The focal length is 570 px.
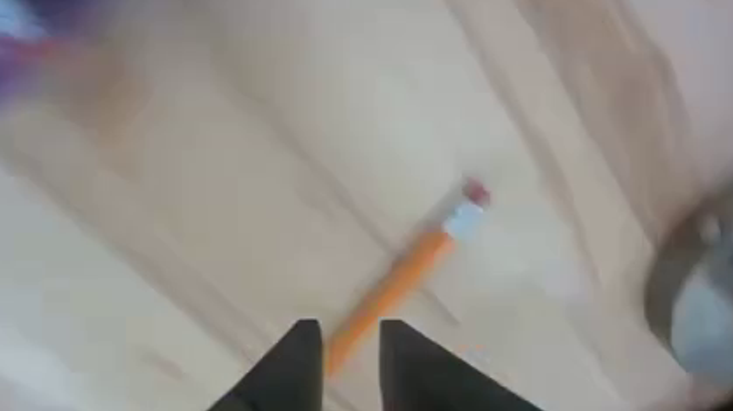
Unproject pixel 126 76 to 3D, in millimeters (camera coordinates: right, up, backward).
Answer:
(-72, 39, -165)

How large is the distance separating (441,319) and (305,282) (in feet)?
0.19

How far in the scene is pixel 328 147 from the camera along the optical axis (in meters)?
0.19

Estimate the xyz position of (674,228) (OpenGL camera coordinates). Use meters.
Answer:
(0.116, -0.009, -0.230)

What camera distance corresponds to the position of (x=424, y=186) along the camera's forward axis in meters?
0.20

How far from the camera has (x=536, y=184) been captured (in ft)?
0.69

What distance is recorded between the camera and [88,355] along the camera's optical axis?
203mm

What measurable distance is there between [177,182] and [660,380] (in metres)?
0.23

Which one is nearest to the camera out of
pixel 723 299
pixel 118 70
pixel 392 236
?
pixel 118 70

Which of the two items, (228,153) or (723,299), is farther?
(723,299)

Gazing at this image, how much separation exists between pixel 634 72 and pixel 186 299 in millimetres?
171

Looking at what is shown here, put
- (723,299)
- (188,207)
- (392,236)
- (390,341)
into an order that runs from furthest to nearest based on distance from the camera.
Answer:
(723,299)
(392,236)
(188,207)
(390,341)

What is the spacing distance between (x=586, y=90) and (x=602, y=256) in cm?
6.8

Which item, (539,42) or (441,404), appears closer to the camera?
(441,404)

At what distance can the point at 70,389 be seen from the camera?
0.21 m

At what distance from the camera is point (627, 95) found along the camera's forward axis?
20.2 cm

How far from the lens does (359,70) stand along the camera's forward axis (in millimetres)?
180

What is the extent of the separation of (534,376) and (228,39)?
0.19 m

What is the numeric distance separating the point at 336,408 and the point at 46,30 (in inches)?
7.12

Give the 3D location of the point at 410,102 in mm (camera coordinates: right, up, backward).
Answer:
(13, 33, -188)

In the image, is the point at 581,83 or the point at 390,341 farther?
the point at 581,83

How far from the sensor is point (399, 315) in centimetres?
22.3

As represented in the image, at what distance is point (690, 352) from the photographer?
0.790ft
